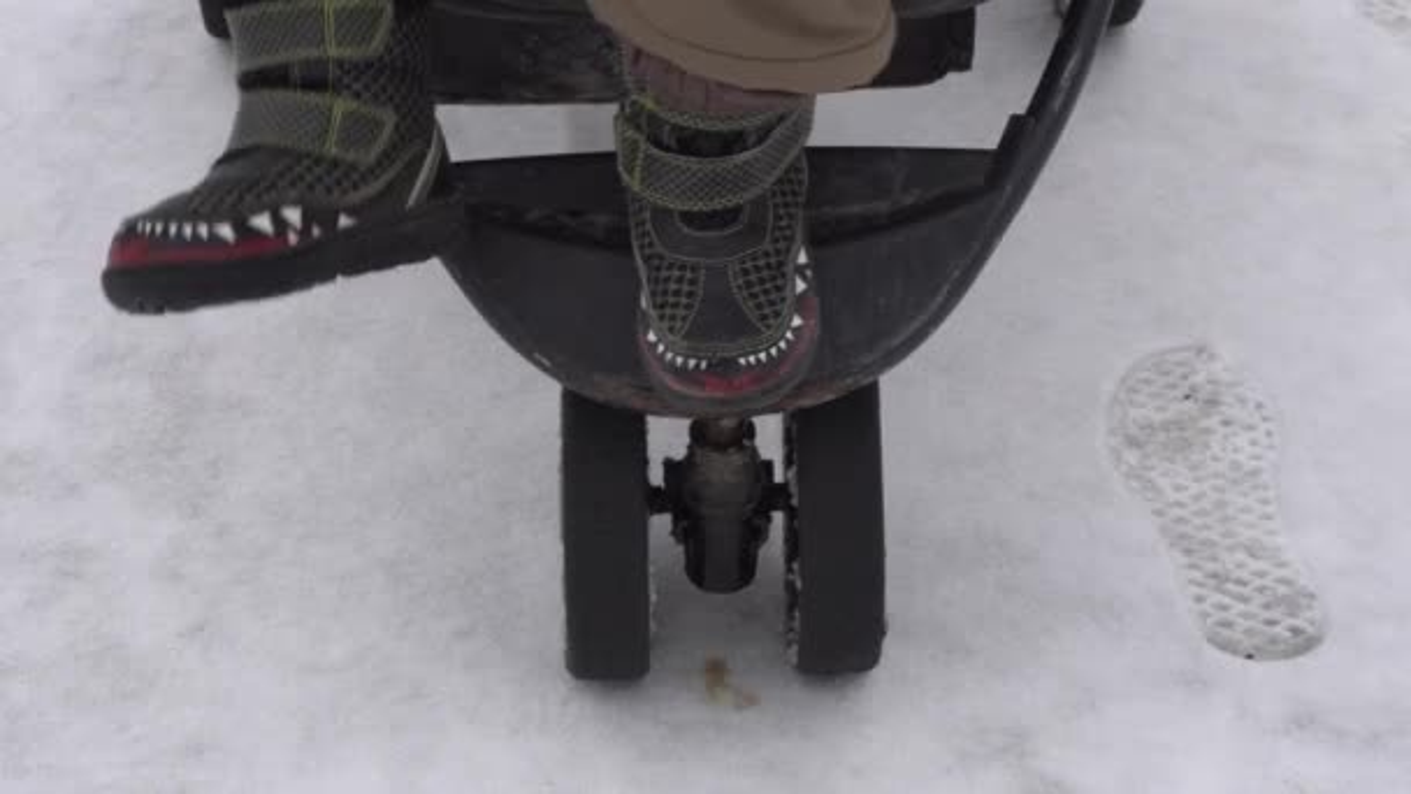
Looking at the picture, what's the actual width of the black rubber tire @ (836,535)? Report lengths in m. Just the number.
0.054
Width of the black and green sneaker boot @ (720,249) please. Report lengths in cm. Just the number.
8.5
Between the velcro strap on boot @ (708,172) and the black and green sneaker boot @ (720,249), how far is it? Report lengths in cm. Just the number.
4.2
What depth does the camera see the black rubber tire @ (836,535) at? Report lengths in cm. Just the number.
144.1
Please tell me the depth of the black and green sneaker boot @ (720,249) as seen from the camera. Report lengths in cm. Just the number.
134.5
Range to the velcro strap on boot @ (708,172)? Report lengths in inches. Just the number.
52.2
